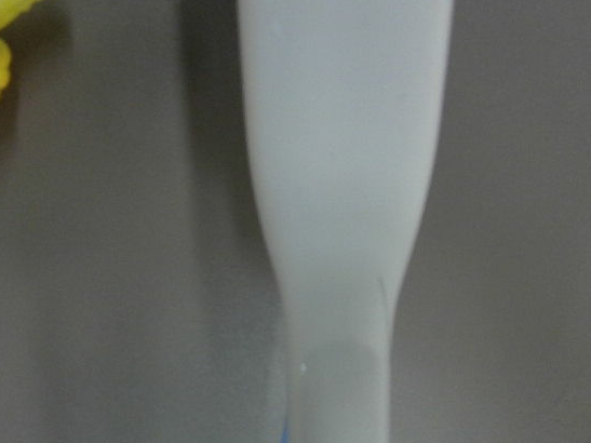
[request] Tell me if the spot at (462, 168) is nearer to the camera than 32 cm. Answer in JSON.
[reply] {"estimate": true}
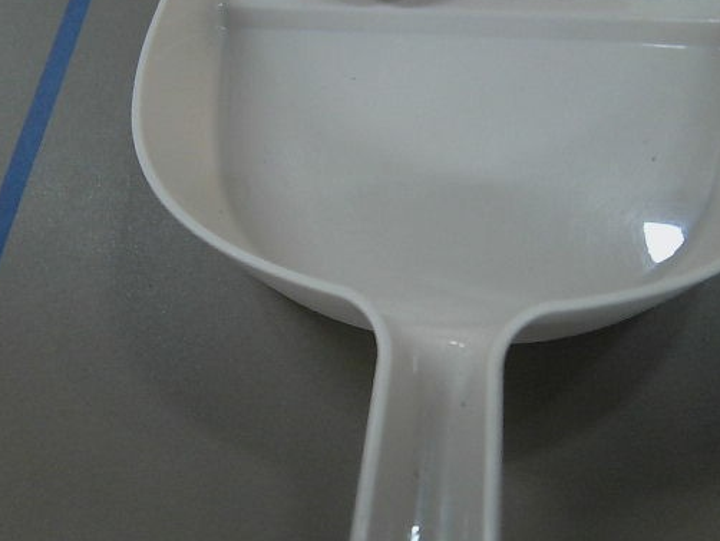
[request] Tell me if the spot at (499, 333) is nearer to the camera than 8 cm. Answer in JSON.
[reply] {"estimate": false}
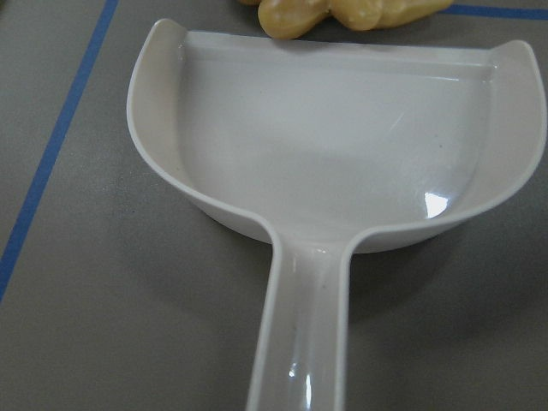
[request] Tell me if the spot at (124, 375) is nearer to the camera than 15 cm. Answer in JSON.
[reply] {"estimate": false}
